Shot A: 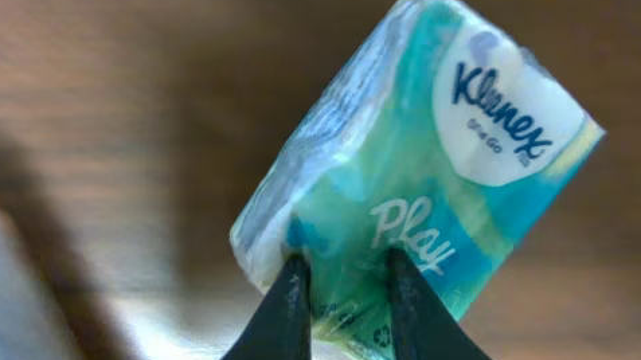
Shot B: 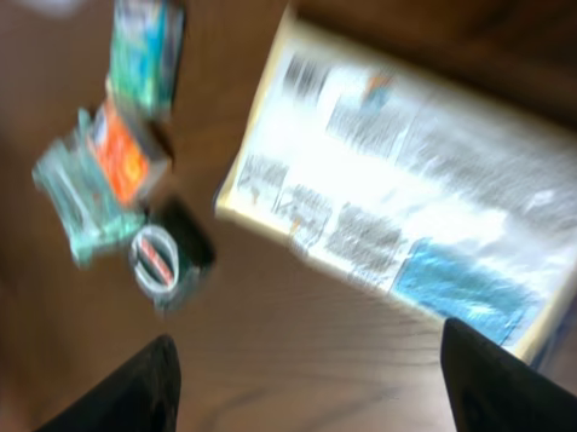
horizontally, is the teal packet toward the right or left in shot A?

right

